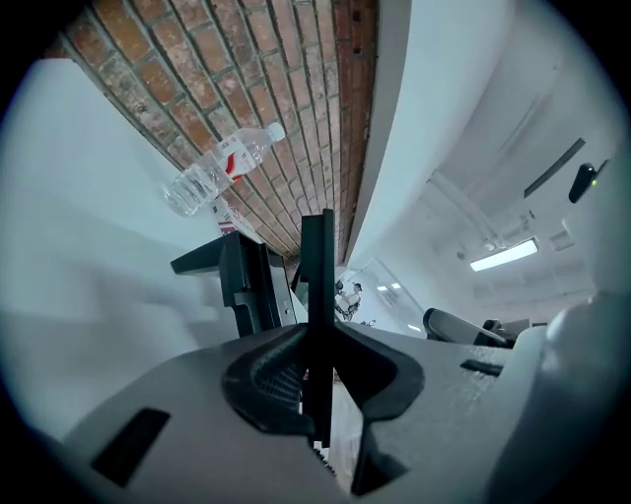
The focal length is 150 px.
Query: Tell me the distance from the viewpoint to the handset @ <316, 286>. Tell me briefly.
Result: The handset @ <316, 286> sits 0.096 m from the camera.
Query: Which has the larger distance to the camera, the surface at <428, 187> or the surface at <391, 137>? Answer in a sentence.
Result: Between the surface at <428, 187> and the surface at <391, 137>, the object deeper in the scene is the surface at <428, 187>.
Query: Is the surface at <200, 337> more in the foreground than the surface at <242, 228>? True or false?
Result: true
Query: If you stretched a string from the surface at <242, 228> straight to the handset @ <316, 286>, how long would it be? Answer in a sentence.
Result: The direct distance between the surface at <242, 228> and the handset @ <316, 286> works out to 0.360 m.
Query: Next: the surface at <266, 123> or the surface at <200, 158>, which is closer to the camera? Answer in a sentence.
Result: Looking at the surface at <266, 123> and the surface at <200, 158>, the camera sits closer to the surface at <200, 158>.
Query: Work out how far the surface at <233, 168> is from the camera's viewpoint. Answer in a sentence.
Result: In camera coordinates, the surface at <233, 168> has a depth of 0.198 m.
